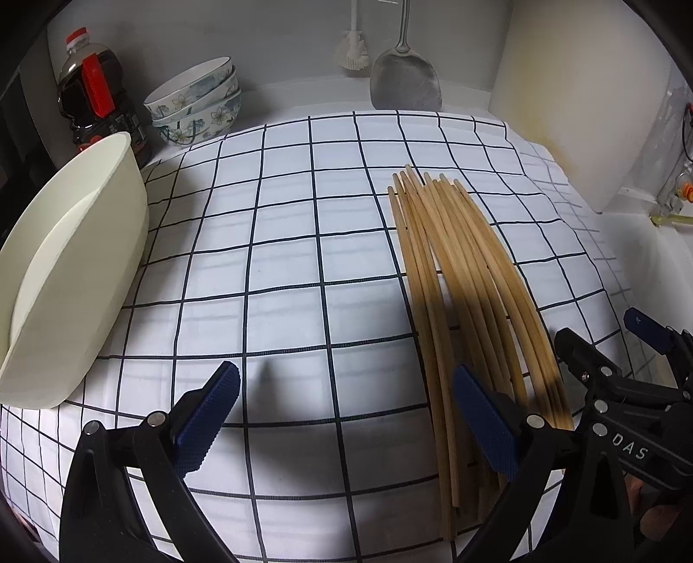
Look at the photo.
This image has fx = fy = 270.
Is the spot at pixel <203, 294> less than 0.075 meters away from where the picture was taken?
no
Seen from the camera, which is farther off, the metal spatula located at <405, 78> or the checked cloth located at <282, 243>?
metal spatula
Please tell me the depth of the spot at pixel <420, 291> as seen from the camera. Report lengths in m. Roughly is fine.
0.15
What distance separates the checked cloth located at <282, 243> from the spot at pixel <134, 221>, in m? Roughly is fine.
0.12
